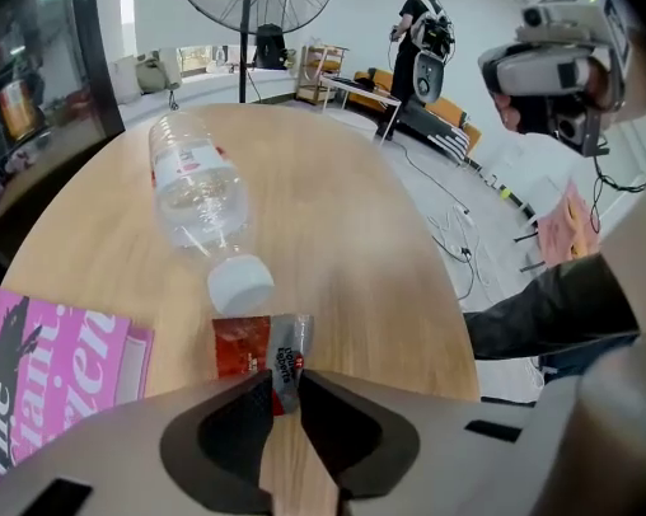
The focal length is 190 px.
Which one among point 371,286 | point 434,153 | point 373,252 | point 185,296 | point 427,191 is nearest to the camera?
point 185,296

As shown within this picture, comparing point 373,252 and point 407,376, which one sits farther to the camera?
point 373,252

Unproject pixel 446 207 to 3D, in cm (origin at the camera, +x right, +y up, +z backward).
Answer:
(93.5, 38.4, -134.9)

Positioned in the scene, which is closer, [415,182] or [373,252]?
[373,252]

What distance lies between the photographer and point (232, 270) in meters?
0.081

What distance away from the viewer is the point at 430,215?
3.911ft

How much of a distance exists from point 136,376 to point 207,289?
0.070 metres

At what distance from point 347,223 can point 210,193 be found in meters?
0.131

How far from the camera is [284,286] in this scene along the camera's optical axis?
132 mm

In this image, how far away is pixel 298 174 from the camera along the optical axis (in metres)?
0.220

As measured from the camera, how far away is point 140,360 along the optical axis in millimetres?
65

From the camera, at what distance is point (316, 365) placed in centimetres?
10.8

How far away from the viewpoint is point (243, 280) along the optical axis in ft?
0.269

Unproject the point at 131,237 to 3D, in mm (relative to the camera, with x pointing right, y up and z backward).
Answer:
(-158, 22, -113)

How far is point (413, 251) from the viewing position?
20.1cm

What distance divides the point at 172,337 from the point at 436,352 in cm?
19.6

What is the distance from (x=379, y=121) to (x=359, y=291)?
2811 millimetres

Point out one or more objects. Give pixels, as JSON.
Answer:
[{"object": "clear plastic bottle", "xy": [195, 198]}]
